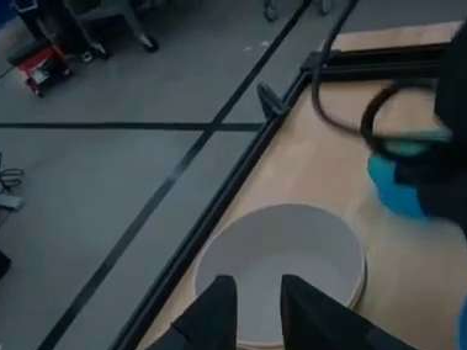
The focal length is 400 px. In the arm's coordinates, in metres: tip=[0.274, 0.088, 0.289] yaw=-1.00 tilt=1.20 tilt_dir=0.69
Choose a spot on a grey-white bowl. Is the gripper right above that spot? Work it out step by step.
Grey-white bowl: at (290, 239)
Where the gripper would land: below the image
Offset right in the image ≈ -0.011 m
Offset up in the image ≈ 0.265 m
Image right, in the arm's axes = (cos(yaw), sin(yaw)) = (cos(-1.00), sin(-1.00)) = (0.540, -0.841)
Image up, in the arm's axes = (-sin(yaw), cos(yaw)) = (0.841, 0.540)
Move = offset right × image right + offset up × image up = -0.011 × (0.540, -0.841) + 0.265 × (0.841, 0.540) = (0.217, 0.152) m
Goal = tip + move = (0.274, 0.088) + (0.217, 0.152) = (0.491, 0.240) m
Length of the move = √(0.217² + 0.152²) = 0.265 m
Lined up (within 0.02 m)? 0.265 ≥ 0.02, so no
